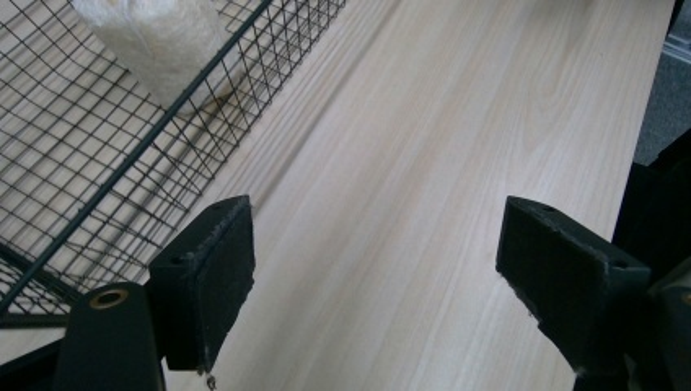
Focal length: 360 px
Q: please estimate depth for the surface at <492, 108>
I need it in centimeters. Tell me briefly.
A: The distance from the camera to the surface at <492, 108> is 25.9 centimeters.
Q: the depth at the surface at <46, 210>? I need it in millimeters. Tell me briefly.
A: From the lens, the surface at <46, 210> is about 216 millimeters away.
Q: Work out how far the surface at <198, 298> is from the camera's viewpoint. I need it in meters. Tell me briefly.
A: The camera sees the surface at <198, 298> at a depth of 0.066 meters.
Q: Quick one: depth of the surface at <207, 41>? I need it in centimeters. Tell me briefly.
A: Looking through the camera, the surface at <207, 41> is about 19.4 centimeters away.
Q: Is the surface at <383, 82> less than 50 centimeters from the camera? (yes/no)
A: Yes
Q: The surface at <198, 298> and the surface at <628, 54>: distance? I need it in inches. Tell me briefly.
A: A string stretched from the surface at <198, 298> to the surface at <628, 54> would measure 14.2 inches.
